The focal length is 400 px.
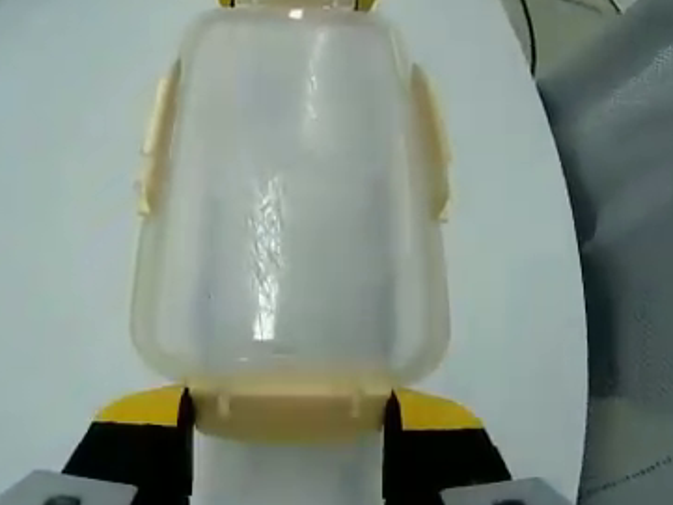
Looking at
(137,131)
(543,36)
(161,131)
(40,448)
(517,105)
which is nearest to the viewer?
(161,131)

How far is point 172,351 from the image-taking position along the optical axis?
16.7 cm

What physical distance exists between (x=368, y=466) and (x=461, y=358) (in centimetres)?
8.3

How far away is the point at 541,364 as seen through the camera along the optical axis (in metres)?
0.227

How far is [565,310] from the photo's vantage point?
23.9cm

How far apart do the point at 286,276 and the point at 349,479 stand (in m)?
0.124

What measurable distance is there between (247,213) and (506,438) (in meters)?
0.205

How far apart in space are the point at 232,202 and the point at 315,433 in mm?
119

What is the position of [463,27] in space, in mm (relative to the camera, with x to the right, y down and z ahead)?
(127, -208, 317)

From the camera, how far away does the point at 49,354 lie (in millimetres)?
199

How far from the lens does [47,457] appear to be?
0.583 feet

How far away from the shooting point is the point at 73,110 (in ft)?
0.839

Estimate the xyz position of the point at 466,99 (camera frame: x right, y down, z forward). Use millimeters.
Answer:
(107, -118, 286)

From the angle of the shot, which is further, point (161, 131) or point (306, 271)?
point (306, 271)

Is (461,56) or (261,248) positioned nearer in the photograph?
(261,248)

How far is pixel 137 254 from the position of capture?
22.6cm

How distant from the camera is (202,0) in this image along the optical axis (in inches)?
11.99

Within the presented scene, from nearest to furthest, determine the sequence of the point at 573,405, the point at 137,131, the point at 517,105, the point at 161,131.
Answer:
the point at 161,131 → the point at 573,405 → the point at 137,131 → the point at 517,105

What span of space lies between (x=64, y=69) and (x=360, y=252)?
31.6cm

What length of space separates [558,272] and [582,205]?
7.6cm

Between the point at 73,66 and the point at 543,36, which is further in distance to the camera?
the point at 543,36

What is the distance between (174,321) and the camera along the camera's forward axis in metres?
0.170

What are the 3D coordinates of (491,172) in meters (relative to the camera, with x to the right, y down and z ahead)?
(0.113, -0.055, 0.266)
